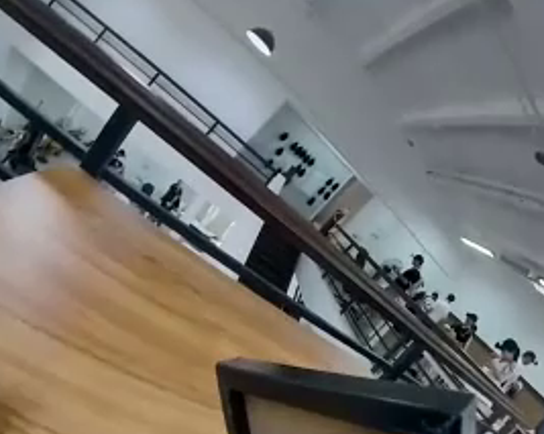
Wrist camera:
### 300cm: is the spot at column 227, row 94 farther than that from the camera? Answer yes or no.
yes

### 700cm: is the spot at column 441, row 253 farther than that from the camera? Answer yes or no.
no

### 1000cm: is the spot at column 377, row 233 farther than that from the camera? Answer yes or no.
no

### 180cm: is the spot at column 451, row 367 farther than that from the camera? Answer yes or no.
no

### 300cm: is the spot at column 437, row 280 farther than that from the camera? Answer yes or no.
yes

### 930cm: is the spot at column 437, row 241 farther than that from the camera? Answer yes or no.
no

